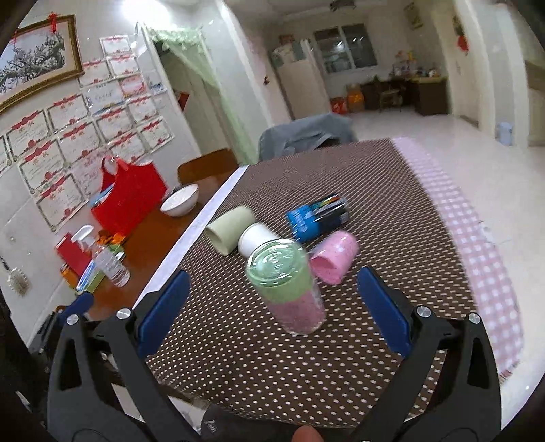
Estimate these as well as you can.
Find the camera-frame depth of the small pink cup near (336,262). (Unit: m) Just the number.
0.28

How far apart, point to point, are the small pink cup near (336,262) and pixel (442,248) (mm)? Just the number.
196

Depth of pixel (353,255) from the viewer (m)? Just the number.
0.30

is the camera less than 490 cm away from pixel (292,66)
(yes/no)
Yes.

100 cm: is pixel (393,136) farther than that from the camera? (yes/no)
Yes.

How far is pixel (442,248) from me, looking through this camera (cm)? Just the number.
26

